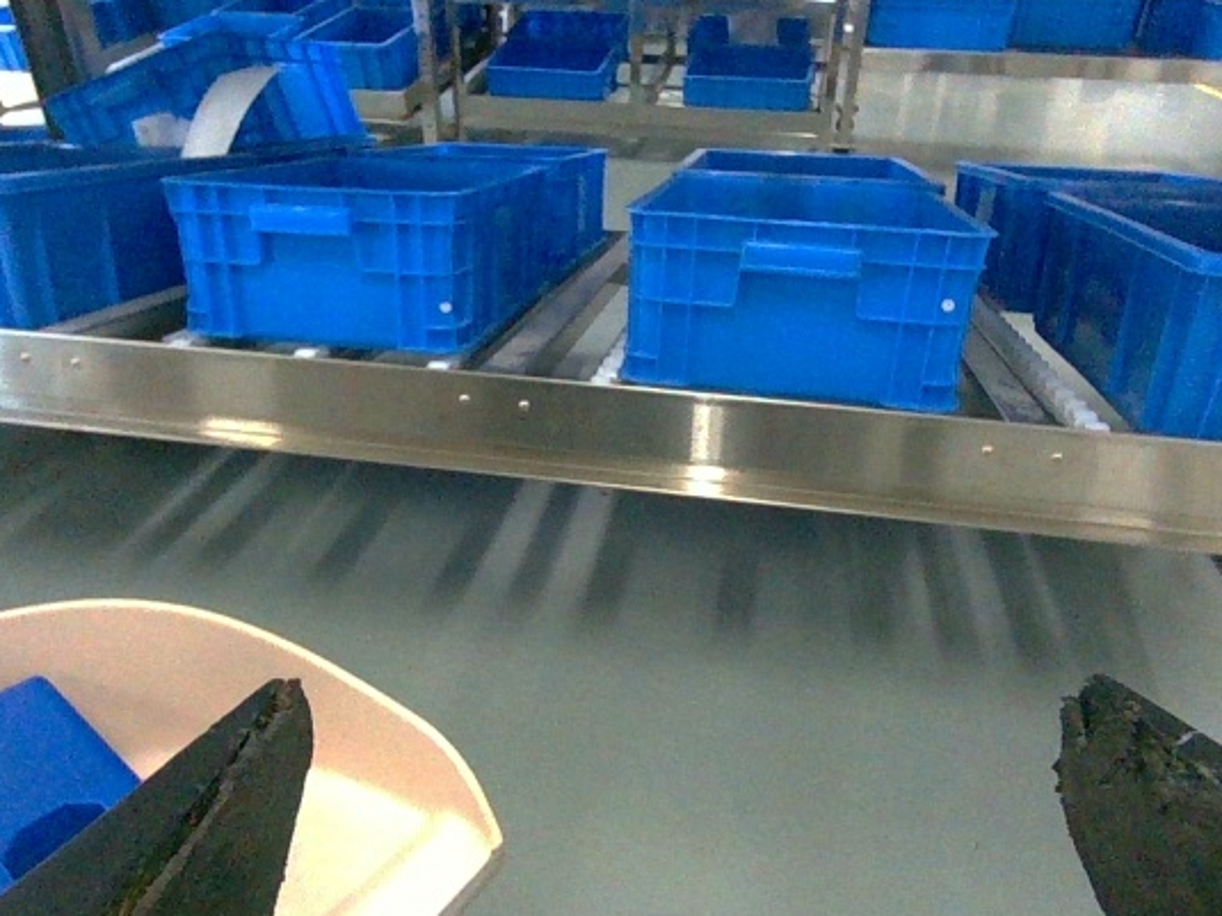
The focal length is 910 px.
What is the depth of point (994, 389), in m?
0.88
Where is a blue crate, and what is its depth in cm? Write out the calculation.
Position in the image: (775, 286)
Edges: (632, 270), (968, 304)
Apparent size = √((968 − 632)² + (304 − 270)²) = 338 px
Actual size ≈ 29.9 cm
Depth = focal length × actual size / apparent size = 910 × 29.9 / 338 = 80.5 cm
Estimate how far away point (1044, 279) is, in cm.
113.6
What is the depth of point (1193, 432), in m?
0.82
